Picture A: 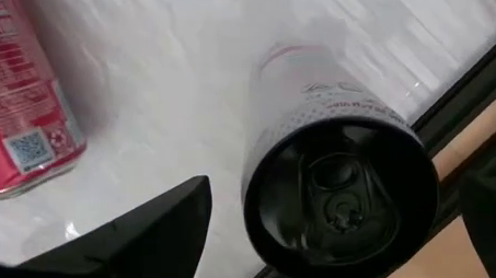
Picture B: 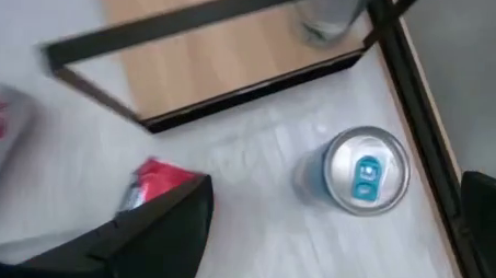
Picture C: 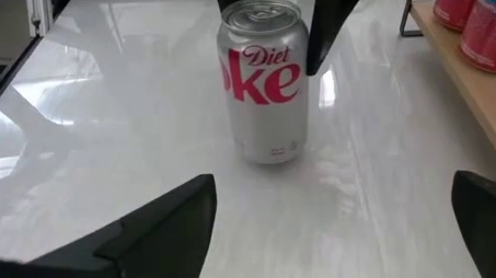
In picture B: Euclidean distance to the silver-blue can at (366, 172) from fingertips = 3.8 inches
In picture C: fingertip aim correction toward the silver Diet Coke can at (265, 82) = left: 1.4 inches / up: 0.2 inches
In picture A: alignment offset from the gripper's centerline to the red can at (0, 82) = left: 6.3 inches / up: 0.8 inches
